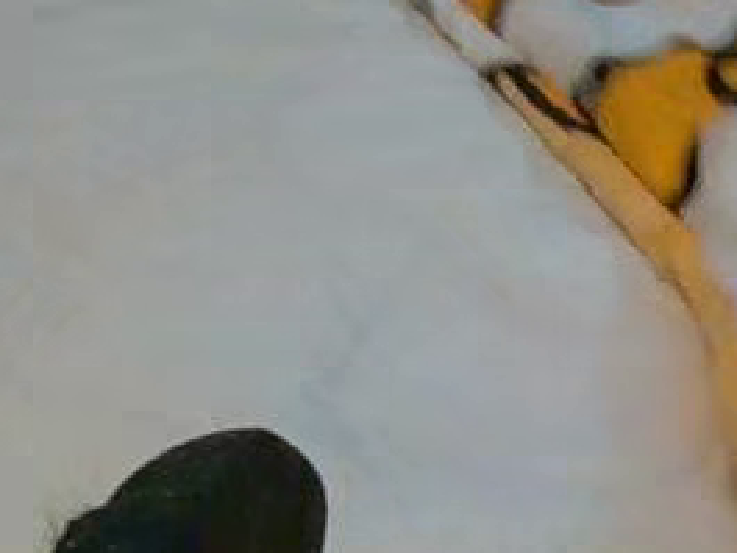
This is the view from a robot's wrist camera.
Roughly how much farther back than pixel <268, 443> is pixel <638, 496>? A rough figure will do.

Taking pixel <268, 443> as the reference, pixel <638, 496> is farther away by 8 inches.

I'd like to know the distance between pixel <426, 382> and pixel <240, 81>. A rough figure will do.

The direct distance between pixel <426, 382> and pixel <240, 81> works out to 7 inches.

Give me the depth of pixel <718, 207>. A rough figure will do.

Pixel <718, 207> appears at a camera distance of 13 inches.

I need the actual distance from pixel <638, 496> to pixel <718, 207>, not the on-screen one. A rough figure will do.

Pixel <638, 496> and pixel <718, 207> are 4 inches apart.

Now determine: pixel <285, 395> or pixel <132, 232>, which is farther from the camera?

Comparing pixel <285, 395> with pixel <132, 232>, the object at greater depth is pixel <132, 232>.

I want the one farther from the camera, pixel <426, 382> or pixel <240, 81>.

Of pixel <426, 382> and pixel <240, 81>, the one farther from the camera is pixel <240, 81>.

